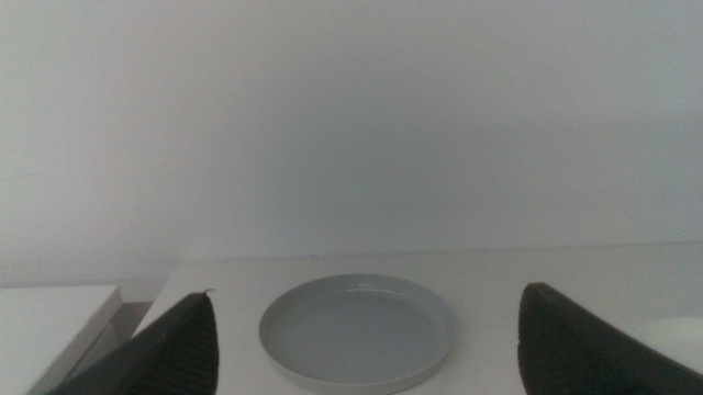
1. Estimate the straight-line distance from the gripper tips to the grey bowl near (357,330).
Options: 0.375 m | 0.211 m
0.375 m
